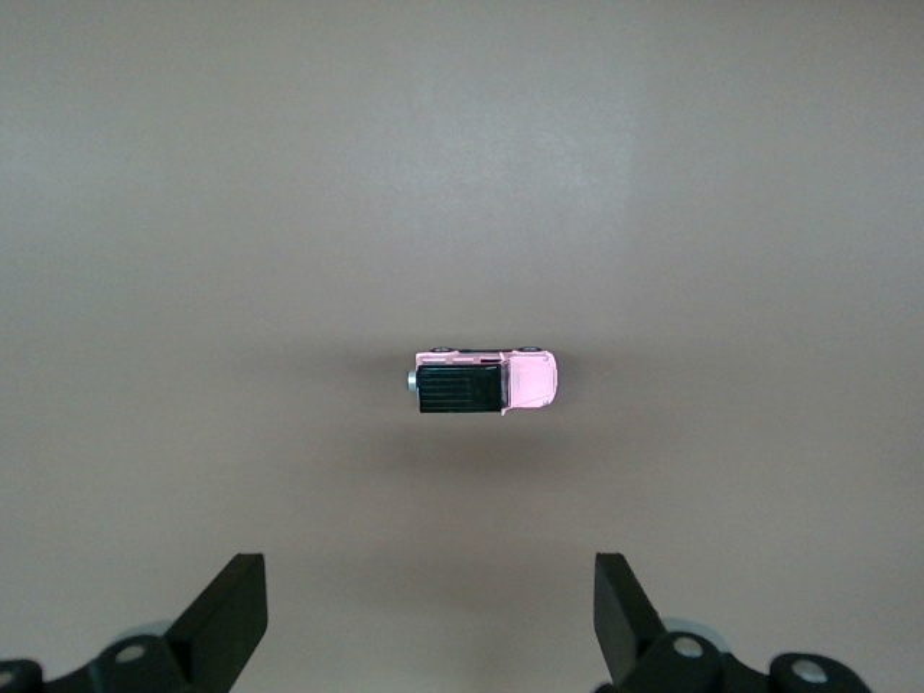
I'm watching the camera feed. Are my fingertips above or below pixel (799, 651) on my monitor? above
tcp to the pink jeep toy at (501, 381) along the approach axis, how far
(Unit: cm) about 31.0 cm
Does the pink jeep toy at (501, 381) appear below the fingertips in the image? no
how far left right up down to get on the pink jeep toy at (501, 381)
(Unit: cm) 3.9 cm right, then 1.1 cm up
